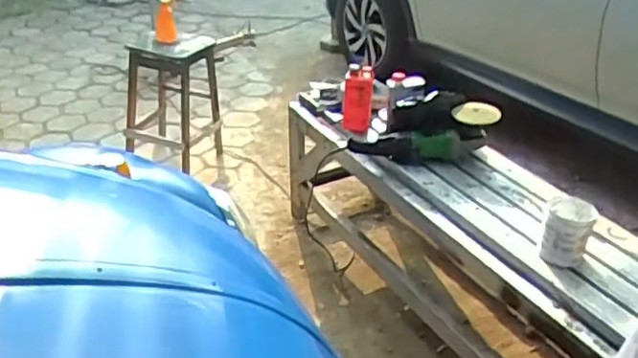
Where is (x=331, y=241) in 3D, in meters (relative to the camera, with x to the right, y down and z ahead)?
(0.046, 0.224, 2.237)

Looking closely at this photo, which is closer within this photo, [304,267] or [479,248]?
[479,248]

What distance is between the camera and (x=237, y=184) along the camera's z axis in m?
2.547

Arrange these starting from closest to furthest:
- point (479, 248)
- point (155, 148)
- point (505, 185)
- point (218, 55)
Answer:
point (479, 248) → point (505, 185) → point (155, 148) → point (218, 55)

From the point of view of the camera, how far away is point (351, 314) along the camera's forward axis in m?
1.994

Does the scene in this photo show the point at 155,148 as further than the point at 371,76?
Yes

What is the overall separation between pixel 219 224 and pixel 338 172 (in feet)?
3.309

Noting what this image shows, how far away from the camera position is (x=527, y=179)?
1692 millimetres

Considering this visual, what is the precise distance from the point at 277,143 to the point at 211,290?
177.3 centimetres

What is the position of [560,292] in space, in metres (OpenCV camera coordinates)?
(0.532, 0.249, 1.374)

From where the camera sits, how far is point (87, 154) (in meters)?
1.360

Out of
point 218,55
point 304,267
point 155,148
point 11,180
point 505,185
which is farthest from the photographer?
point 218,55

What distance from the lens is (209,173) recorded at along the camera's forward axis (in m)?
2.606

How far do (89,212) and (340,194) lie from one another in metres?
1.410

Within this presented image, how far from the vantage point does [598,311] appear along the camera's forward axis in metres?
1.334

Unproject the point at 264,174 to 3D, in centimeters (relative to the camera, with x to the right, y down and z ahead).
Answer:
(-22.5, -1.8, 260.2)

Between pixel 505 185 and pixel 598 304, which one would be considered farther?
pixel 505 185

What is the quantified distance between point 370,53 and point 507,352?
1.333 m

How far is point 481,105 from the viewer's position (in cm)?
169.0

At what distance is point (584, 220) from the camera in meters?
1.410

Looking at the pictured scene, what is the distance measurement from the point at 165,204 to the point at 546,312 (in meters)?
0.852

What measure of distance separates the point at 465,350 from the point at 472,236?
429 mm

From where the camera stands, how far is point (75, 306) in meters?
0.871
